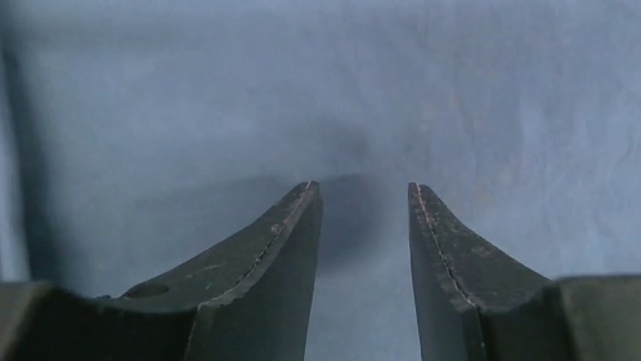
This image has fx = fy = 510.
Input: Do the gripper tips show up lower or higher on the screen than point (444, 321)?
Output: higher
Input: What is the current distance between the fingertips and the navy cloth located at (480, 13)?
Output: 3.0 inches
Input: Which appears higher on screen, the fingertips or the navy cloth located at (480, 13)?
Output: the navy cloth located at (480, 13)
